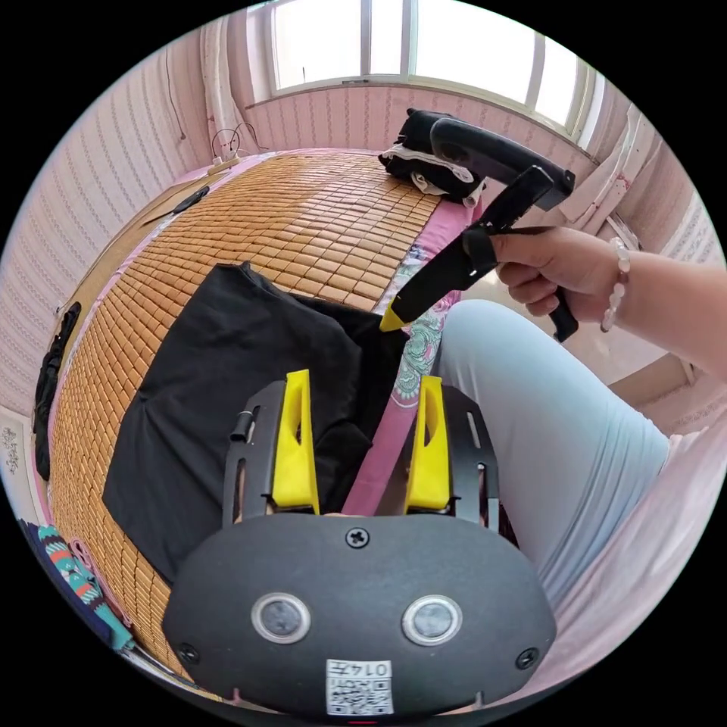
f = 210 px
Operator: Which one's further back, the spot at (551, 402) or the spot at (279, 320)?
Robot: The spot at (279, 320).
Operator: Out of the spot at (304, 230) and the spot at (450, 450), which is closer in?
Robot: The spot at (450, 450).
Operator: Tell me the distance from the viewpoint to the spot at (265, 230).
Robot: 13.5 inches.
